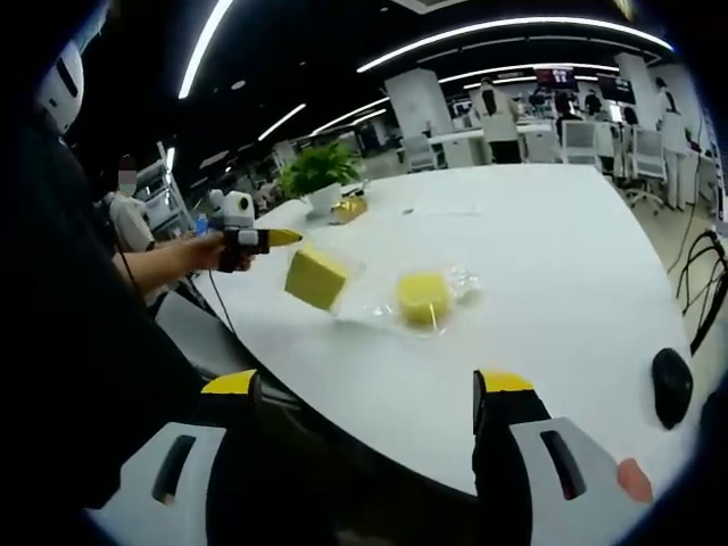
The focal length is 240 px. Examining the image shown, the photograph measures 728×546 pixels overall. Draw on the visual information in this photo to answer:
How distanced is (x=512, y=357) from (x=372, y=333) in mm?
203

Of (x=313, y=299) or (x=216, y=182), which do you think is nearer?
(x=313, y=299)

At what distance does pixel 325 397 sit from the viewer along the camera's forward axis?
0.908ft

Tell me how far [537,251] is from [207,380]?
537 mm

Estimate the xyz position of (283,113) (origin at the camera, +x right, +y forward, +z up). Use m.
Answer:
(-1.843, 4.335, 3.536)

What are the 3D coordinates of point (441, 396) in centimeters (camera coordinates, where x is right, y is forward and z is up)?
(8.3, 22.6, -13.7)

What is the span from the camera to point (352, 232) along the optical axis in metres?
0.761

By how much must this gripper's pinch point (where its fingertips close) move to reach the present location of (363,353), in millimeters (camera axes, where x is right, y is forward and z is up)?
(-15, 197, -61)

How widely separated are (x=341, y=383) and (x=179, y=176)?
6128mm

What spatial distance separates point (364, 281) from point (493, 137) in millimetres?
2583

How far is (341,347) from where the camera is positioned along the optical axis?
13.73 inches

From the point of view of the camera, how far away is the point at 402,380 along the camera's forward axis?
0.264m

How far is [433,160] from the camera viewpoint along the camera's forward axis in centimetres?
305.8

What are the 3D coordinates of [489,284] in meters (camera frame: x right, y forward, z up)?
(0.196, 0.344, -0.023)

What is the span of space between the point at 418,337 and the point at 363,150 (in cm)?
592.3

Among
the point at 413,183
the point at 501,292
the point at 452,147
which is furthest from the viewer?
the point at 452,147

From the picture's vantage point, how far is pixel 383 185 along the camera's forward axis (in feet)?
4.029

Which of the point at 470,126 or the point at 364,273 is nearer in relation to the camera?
the point at 364,273

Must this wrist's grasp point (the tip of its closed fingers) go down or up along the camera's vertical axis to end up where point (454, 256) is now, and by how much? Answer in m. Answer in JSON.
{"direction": "up", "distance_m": 0.082}

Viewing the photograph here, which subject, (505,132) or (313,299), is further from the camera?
(505,132)

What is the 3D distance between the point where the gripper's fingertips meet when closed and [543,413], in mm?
89

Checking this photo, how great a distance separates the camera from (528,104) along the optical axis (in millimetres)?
3484

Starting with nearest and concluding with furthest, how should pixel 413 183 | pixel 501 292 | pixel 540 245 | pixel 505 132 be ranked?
pixel 501 292
pixel 540 245
pixel 413 183
pixel 505 132

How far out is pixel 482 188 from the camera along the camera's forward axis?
0.718 meters

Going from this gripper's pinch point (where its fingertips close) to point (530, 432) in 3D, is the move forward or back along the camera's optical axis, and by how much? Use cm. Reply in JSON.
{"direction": "back", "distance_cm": 7.9}

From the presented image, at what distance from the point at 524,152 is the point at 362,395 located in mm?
3112

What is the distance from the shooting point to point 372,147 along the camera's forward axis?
210.94 inches
